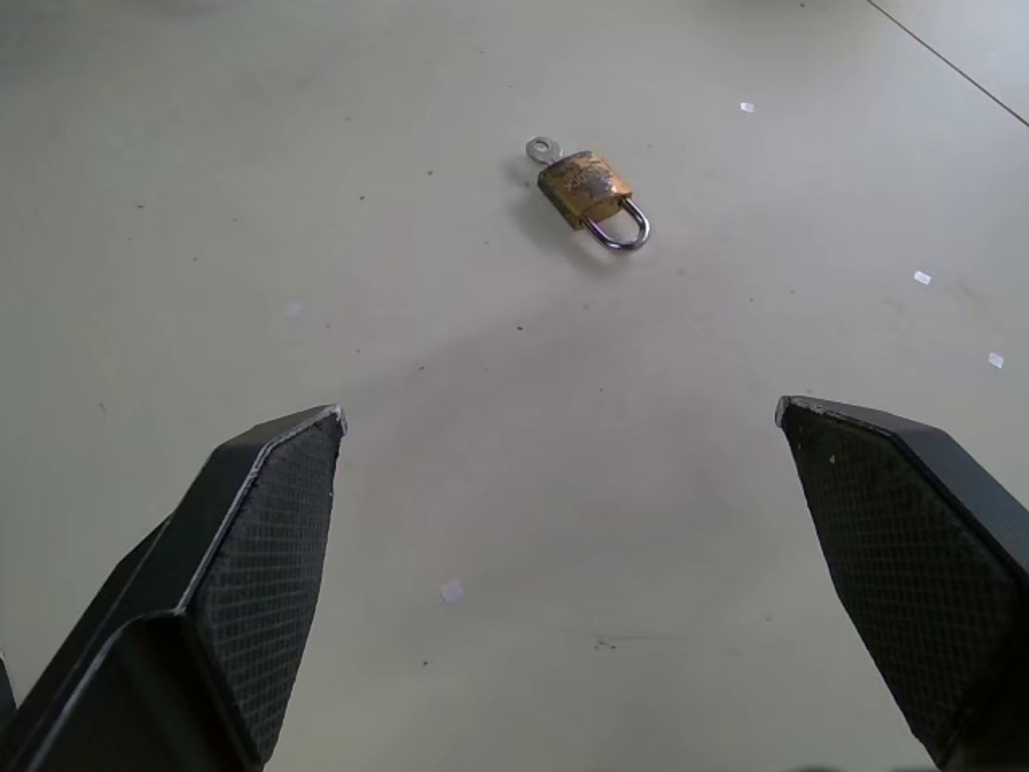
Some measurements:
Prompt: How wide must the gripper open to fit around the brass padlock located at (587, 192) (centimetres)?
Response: Approx. 2.3 centimetres.

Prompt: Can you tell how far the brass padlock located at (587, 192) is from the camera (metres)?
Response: Approx. 0.209 metres.

